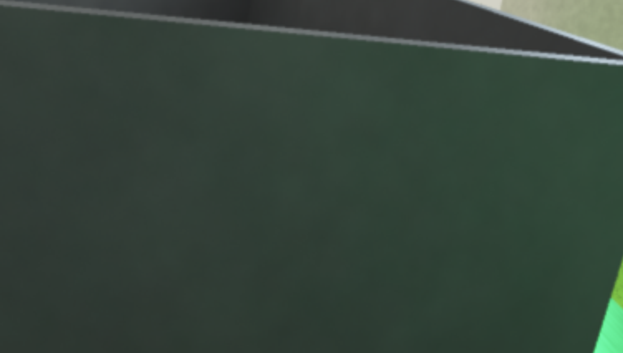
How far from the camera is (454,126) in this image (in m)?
0.362

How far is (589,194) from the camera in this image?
39.9 centimetres

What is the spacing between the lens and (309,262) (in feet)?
1.180

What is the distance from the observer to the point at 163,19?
309 mm

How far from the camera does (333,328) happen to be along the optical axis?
37.5cm

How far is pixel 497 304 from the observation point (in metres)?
0.403

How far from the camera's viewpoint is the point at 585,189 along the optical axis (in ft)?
1.304
